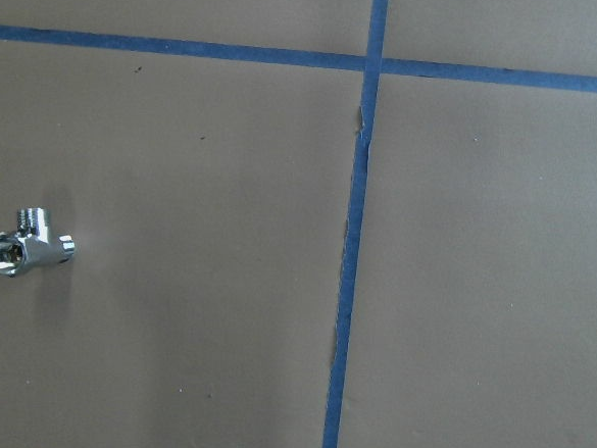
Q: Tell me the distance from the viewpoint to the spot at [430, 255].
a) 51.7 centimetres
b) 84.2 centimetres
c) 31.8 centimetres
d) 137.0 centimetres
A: c)
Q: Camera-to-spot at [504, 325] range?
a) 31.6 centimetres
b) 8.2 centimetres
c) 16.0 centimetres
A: a)
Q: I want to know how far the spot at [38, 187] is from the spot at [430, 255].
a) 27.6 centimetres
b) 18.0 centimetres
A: a)
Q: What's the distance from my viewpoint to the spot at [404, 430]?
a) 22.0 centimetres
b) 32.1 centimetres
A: b)
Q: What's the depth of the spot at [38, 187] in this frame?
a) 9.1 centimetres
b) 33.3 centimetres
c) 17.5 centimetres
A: b)
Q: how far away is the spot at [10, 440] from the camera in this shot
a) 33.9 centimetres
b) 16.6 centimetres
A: a)
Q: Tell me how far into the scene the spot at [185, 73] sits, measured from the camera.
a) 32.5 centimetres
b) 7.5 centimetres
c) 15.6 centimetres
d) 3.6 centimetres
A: a)
